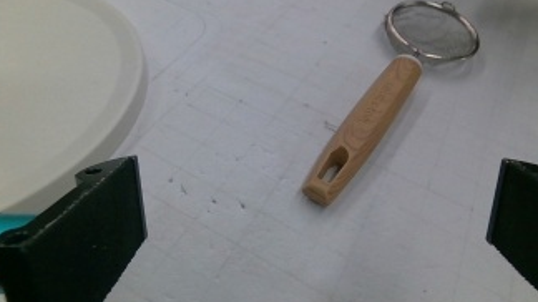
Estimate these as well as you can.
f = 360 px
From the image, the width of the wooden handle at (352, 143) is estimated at 0.8 in.
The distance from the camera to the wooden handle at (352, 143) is 7.5 in.
